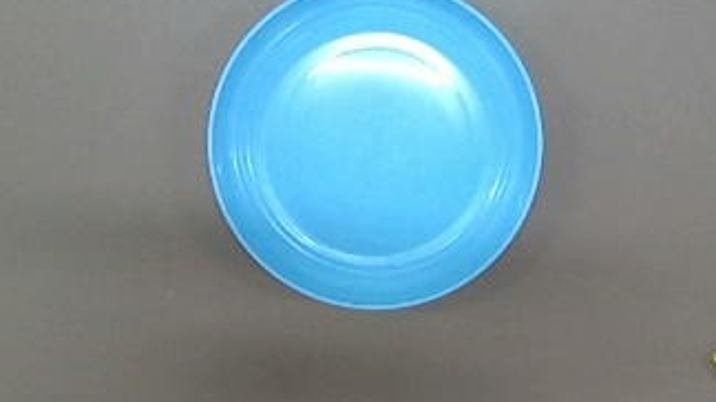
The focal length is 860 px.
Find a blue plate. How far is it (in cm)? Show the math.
Location: (374, 146)
Edges: (206, 143), (544, 143)
Apparent size = 544 - 206 = 338 px
True size ≈ 20.0 cm
Distance from the camera = focal length · true size / apparent size = 860 · 20.0 / 338 = 50.9 cm
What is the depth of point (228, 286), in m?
0.544
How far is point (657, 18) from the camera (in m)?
0.522
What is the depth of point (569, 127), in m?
0.532
